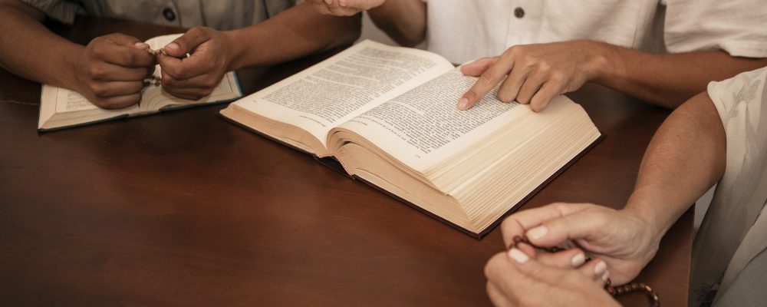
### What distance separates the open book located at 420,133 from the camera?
Roughly 70.8 cm.

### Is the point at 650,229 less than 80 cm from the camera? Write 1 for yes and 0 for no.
1

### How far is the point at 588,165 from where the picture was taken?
Its depth is about 74.6 cm.

